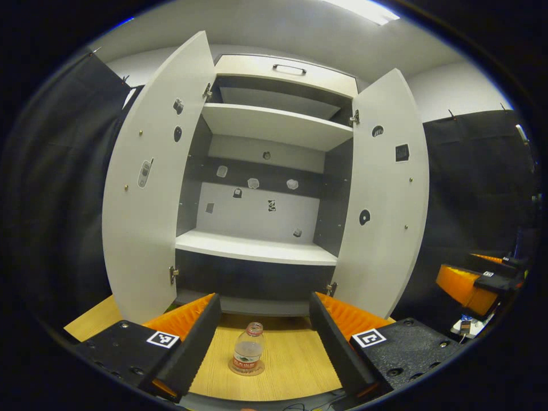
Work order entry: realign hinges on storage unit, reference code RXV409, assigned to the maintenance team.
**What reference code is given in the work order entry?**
The reference code given is RXV409.

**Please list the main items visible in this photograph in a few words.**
Open cabinet, shelves, gripper fingers, small container, wooden surface, dark curtains.

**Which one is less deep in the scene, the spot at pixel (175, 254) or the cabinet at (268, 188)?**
spot at pixel (175, 254)

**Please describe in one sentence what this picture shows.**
A wide-angle view shows an open white cabinet with stickers on its doors and back panel, while black and orange gripper fingers extend over a wooden surface holding a small transparent container.

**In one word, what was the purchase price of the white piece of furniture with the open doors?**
Unknown.

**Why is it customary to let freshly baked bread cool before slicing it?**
Cooling allows the crumb to set, so that the bread slices cleanly without becoming gummy.

